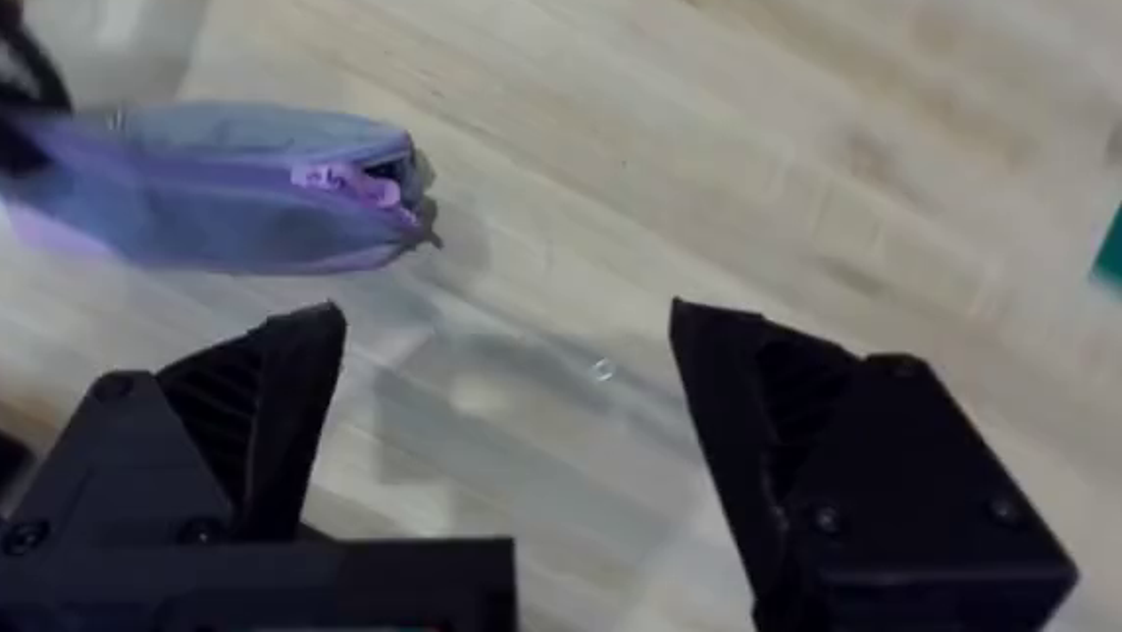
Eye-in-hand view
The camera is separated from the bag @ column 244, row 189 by 323 millimeters.
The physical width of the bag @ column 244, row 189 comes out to 84 millimeters.
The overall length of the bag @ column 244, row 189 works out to 204 millimeters.
